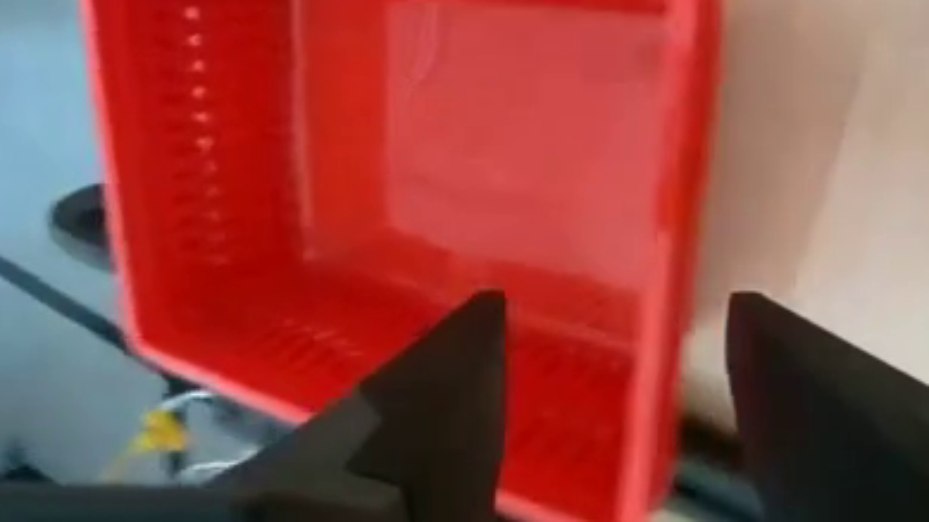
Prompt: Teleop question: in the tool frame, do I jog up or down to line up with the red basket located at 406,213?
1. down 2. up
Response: 1. down

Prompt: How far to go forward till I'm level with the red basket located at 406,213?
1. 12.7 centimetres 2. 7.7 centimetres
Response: 1. 12.7 centimetres

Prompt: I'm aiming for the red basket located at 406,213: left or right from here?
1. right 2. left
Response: 2. left

